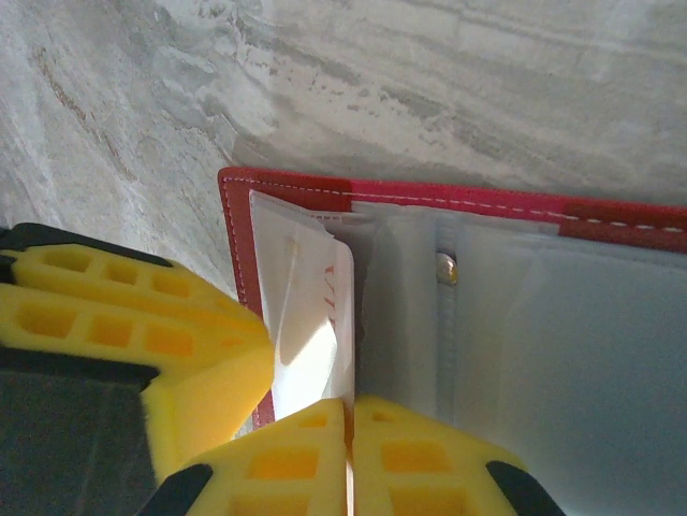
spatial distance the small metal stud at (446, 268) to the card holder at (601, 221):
27 mm
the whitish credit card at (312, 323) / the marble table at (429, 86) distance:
62 mm
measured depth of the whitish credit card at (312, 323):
107 mm
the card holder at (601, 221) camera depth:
61 mm
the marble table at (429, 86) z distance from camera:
76 mm
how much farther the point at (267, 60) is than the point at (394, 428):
29 mm
